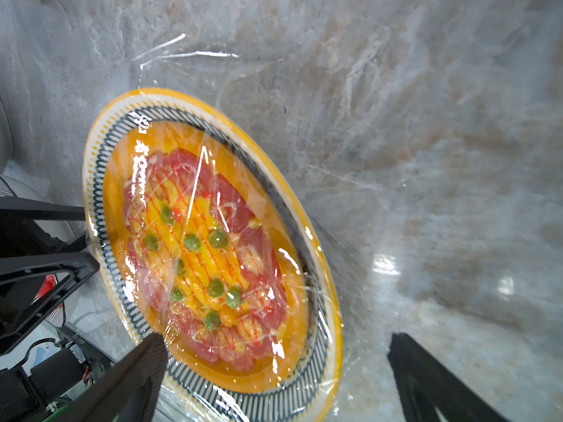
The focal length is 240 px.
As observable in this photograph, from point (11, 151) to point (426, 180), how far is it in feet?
1.653

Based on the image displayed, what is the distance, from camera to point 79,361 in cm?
40.3

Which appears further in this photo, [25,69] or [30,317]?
[25,69]

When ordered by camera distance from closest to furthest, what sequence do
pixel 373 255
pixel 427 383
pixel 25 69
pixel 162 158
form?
pixel 427 383 < pixel 373 255 < pixel 162 158 < pixel 25 69

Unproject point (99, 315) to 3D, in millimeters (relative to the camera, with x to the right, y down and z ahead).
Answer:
(-264, 141, 345)

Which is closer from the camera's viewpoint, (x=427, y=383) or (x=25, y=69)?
(x=427, y=383)

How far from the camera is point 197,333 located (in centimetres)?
17.0

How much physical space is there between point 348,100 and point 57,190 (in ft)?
1.205

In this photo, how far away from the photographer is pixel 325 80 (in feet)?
0.350

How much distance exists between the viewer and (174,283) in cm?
16.7

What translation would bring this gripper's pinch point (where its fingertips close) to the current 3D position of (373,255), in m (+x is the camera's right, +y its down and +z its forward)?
(0.045, -0.030, 0.022)

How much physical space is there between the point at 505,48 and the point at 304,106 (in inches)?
2.86

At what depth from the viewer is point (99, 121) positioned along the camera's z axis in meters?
0.146

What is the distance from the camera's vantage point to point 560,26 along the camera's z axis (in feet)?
0.231

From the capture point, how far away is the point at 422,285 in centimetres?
10.9

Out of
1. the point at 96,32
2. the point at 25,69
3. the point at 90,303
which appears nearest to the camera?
the point at 96,32

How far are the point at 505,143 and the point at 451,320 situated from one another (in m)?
0.073

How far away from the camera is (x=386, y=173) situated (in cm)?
10.5

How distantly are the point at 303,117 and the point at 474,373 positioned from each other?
13.8 centimetres

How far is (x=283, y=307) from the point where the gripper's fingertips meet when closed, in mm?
32

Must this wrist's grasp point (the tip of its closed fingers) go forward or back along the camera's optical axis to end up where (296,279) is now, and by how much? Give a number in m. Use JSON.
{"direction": "forward", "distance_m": 0.022}

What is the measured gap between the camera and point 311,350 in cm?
12.1

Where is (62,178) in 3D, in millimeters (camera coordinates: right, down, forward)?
(-257, -36, 280)

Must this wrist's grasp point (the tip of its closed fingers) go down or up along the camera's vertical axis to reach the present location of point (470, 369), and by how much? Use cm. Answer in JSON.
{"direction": "down", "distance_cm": 1.8}

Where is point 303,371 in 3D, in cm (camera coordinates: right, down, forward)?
(1.2, 8.1, 12.7)

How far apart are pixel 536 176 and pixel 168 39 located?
0.190 meters

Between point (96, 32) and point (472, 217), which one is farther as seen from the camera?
point (96, 32)
